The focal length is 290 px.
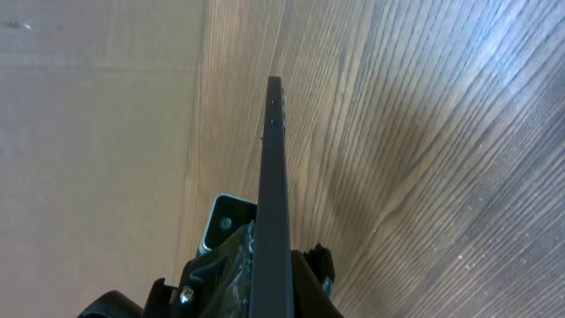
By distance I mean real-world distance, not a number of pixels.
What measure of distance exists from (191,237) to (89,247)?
0.659ft

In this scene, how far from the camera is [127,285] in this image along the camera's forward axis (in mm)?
658

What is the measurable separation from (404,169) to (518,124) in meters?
0.10

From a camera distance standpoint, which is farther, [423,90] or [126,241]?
[126,241]

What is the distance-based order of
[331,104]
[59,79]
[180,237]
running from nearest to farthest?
[331,104] → [59,79] → [180,237]

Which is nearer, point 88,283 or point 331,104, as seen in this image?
point 331,104

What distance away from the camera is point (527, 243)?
0.24m

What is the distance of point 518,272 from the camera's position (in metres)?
0.25

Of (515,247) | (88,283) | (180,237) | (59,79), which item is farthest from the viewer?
(180,237)

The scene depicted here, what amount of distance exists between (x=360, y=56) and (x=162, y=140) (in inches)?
14.89

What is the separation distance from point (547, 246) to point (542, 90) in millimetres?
128

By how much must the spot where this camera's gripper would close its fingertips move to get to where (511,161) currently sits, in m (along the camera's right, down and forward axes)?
(0.194, -0.032, 0.142)

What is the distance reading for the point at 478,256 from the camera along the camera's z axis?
0.884ft

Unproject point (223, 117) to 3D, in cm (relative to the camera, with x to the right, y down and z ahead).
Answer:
(-9.3, -6.8, 47.8)

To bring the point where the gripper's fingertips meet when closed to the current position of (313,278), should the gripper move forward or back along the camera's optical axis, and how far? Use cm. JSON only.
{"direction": "back", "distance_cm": 2.4}

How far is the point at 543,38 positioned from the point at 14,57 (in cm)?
50.7

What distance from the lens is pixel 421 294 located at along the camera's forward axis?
1.040 ft

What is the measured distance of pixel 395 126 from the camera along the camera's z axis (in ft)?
0.96

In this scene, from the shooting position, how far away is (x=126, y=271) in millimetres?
631

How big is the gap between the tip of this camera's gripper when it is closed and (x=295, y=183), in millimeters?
311

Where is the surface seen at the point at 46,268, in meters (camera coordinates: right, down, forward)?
(-0.399, 0.188, 0.485)

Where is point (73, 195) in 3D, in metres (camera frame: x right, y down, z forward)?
(-0.330, 0.061, 0.454)

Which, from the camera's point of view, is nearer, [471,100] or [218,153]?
[471,100]

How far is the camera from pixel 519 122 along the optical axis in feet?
0.75

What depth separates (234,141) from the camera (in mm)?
475

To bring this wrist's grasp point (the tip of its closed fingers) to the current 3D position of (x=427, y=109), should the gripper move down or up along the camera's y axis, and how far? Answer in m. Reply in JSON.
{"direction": "up", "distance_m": 0.080}

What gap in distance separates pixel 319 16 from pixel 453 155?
0.670ft
